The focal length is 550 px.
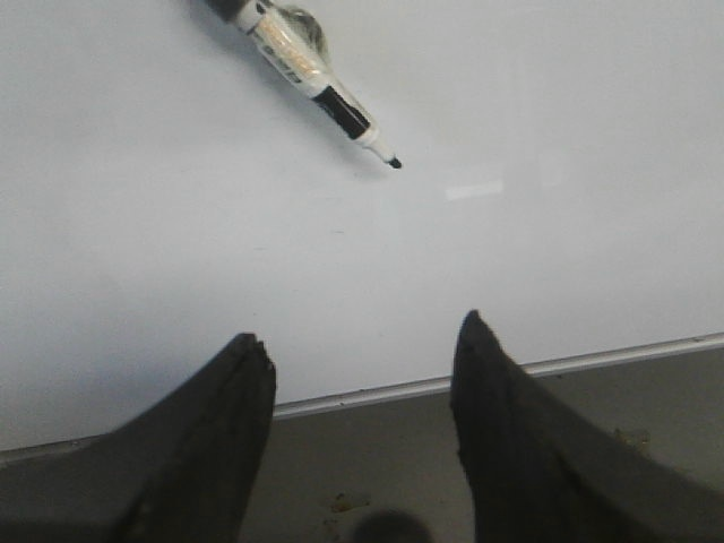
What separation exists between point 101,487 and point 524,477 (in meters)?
0.06

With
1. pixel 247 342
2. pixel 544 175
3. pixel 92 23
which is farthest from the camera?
pixel 544 175

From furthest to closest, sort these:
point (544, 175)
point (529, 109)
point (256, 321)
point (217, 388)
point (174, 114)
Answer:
point (256, 321)
point (544, 175)
point (529, 109)
point (174, 114)
point (217, 388)

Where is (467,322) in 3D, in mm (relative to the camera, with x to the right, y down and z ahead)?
(23, 17, 121)

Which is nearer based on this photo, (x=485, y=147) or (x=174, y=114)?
(x=174, y=114)

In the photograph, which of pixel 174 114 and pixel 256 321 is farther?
pixel 256 321

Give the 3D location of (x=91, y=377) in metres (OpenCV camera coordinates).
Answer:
(-0.184, 0.089, 0.379)

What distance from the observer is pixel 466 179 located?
0.32m

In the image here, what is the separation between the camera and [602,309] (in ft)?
1.31

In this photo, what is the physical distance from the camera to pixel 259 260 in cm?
33.7

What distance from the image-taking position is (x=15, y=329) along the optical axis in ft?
1.13

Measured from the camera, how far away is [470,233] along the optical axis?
1.127ft

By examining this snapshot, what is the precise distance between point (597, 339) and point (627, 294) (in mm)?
47

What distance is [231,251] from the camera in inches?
13.02

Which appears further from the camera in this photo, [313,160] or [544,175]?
[544,175]

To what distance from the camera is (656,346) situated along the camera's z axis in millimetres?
433

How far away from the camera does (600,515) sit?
0.07 meters

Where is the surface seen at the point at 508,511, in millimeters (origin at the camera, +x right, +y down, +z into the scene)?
(23, 43, 90)

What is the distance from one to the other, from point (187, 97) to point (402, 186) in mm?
123

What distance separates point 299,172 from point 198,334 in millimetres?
140

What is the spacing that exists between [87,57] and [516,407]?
0.814 feet

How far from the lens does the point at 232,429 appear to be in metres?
0.10

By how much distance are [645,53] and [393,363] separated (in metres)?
0.26
